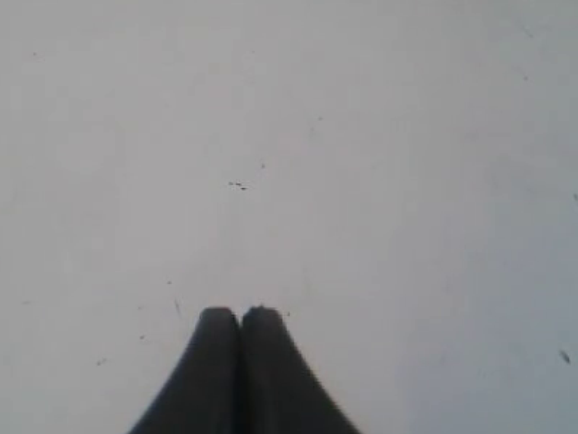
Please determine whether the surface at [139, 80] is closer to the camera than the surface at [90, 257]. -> nope
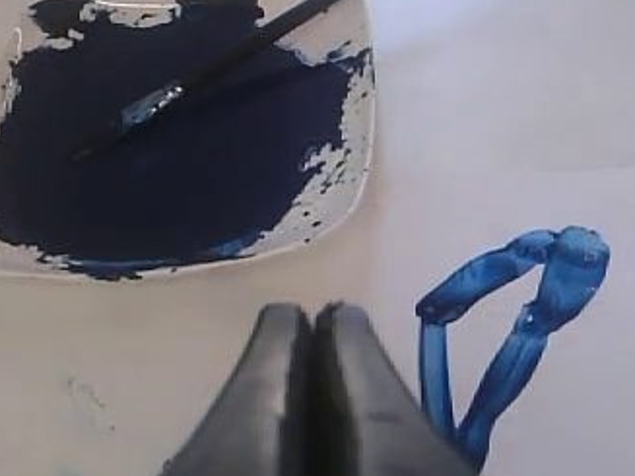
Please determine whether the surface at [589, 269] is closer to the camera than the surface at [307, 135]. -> yep
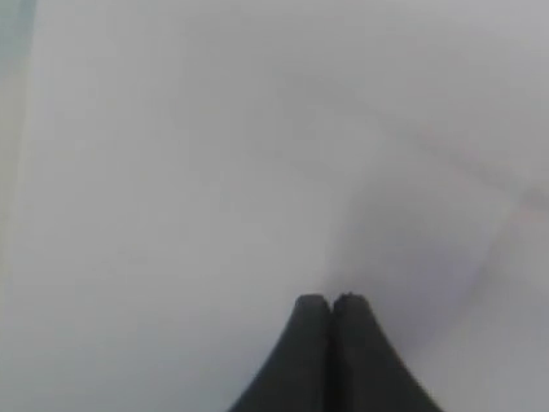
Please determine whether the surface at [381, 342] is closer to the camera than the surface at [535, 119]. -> yep
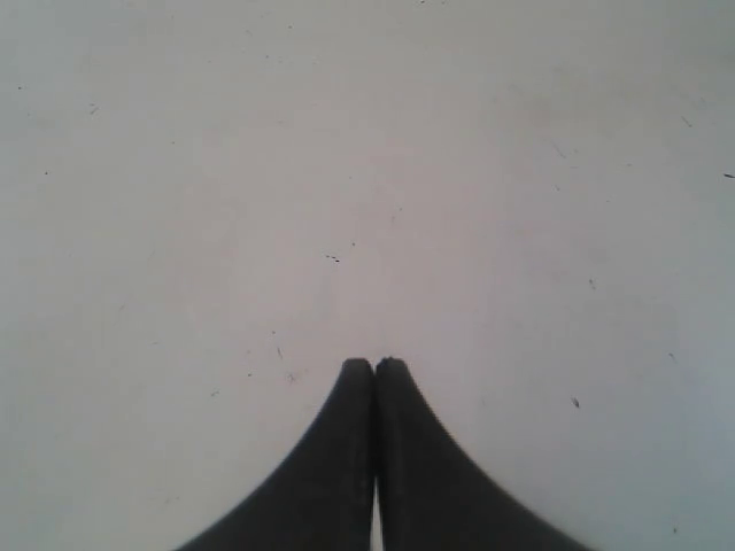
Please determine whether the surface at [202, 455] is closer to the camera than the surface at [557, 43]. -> yep
